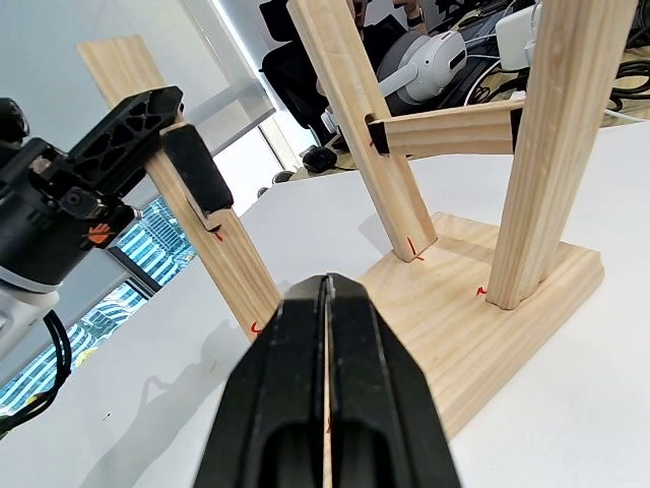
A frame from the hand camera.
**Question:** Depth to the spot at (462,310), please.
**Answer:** approximately 0.211m

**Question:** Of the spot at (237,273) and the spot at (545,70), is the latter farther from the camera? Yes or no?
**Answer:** no

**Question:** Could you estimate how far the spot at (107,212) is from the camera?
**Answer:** approximately 0.174m

